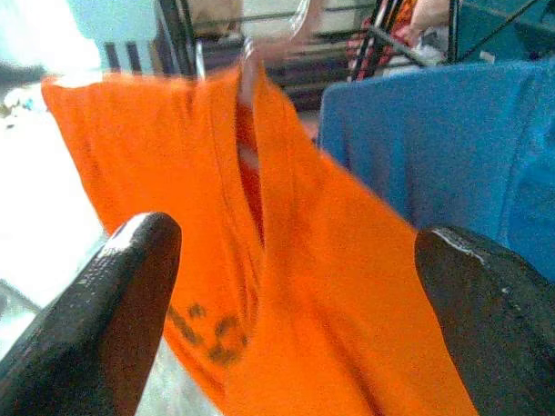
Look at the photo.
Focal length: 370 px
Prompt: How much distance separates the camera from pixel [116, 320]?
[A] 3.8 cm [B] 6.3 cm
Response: [B]

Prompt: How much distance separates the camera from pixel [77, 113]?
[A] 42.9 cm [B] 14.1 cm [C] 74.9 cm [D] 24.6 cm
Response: [D]

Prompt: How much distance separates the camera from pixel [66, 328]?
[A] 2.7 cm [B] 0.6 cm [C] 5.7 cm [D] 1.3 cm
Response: [C]

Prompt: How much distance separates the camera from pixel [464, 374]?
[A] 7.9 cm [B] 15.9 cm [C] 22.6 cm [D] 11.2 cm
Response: [A]

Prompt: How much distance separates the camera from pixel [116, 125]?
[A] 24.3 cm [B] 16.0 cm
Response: [A]

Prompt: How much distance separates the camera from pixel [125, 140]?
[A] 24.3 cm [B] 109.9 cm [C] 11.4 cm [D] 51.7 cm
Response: [A]

